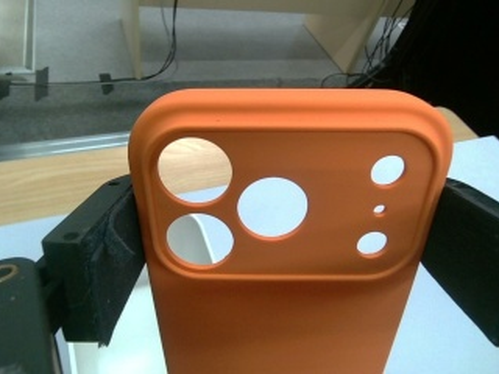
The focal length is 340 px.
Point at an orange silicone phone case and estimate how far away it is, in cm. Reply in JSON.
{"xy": [289, 309], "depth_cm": 9.4}
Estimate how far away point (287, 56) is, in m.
1.97
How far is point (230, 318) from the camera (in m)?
0.10
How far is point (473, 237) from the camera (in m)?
0.07
